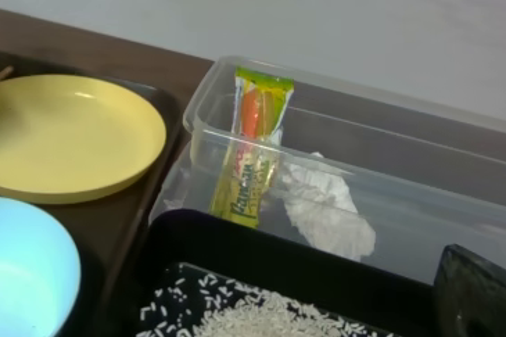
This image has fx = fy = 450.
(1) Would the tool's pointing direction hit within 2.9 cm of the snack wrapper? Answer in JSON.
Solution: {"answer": false}
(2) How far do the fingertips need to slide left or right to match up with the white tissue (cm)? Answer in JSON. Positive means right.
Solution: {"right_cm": 9.0}
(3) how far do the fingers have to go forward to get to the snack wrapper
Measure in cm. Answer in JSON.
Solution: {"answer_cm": 25.8}
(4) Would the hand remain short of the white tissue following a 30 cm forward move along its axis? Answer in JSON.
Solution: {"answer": false}
